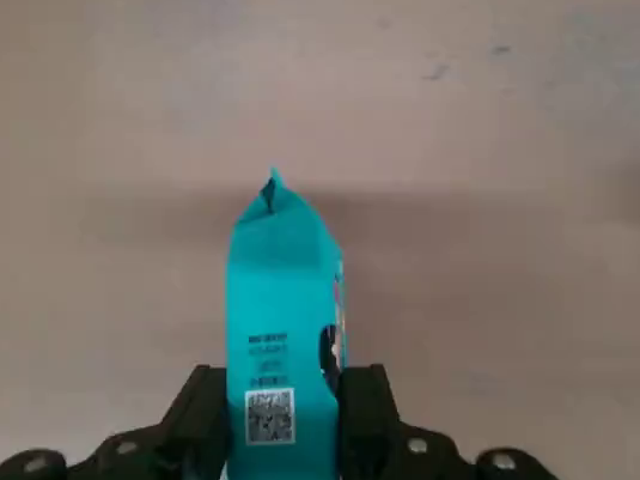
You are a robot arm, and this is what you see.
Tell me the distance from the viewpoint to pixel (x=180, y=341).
10.6 inches
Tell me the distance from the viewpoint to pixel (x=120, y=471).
3.6 inches
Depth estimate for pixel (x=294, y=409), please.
4.6 inches
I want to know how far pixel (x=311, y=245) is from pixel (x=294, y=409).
1.7 inches
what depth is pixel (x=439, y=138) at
9.8 inches
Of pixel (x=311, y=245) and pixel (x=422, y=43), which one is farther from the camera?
Pixel (x=422, y=43)
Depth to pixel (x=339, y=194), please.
10.0 inches
